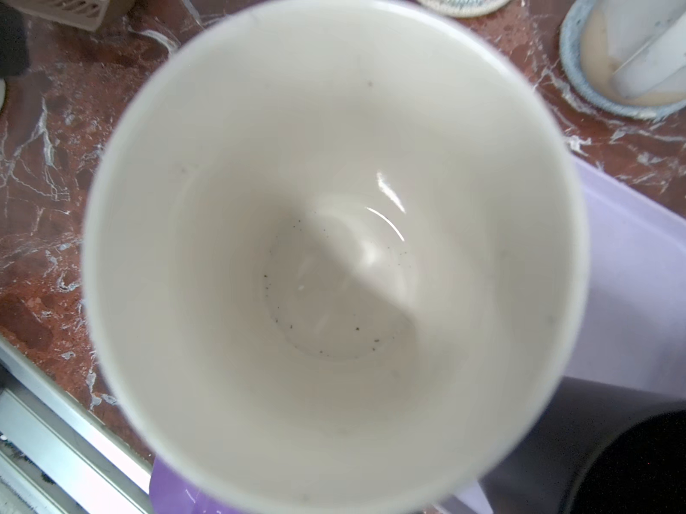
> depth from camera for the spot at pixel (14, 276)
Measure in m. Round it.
Around 0.21 m.
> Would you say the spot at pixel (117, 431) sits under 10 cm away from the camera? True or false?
false
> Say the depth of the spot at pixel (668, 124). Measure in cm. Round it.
Close to 22 cm.
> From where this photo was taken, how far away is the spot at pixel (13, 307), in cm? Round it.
Looks like 20 cm.
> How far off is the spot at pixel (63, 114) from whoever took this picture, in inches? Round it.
Depth: 9 in.
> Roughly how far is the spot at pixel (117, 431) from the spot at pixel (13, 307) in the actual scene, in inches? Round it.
About 5 in, straight-line.
